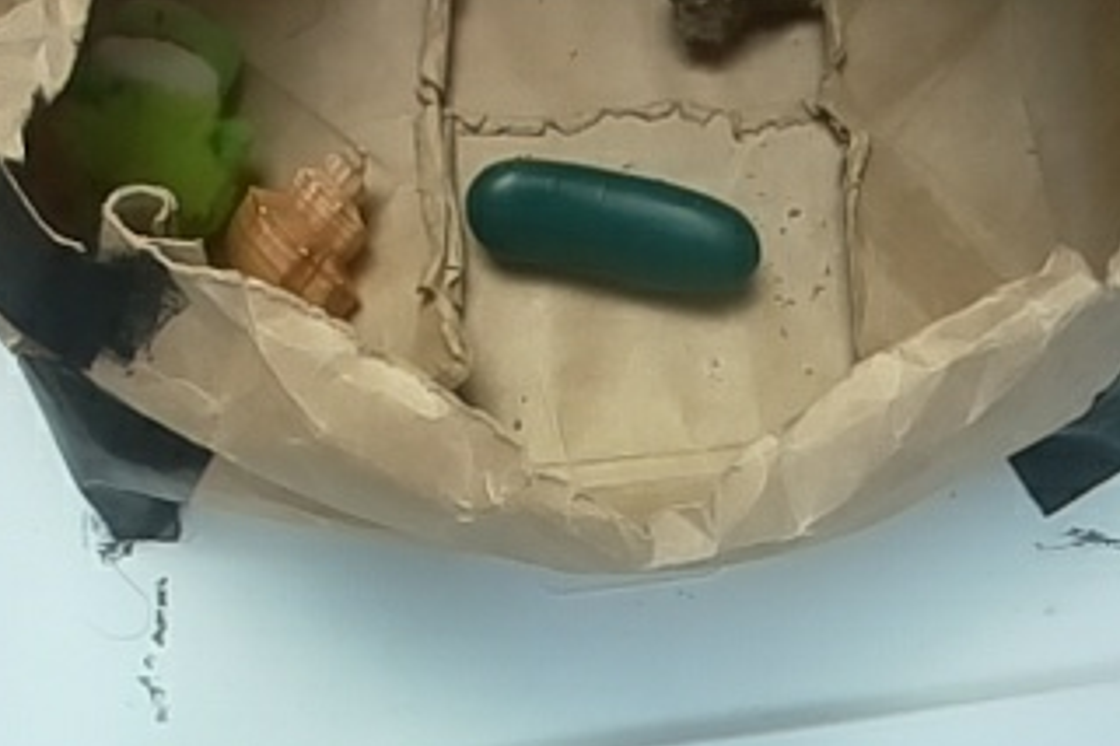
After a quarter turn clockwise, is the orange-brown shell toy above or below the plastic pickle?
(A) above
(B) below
(A)
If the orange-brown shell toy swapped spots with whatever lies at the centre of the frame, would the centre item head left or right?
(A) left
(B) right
(A)
